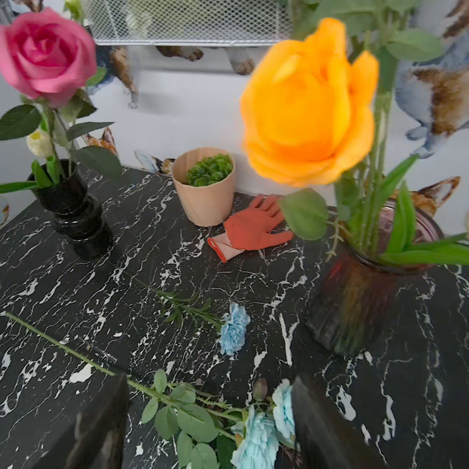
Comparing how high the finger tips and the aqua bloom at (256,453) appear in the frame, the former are higher.
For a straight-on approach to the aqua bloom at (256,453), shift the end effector 4.9 cm right and 23.9 cm down.
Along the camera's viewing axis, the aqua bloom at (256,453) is 28.8 cm out.
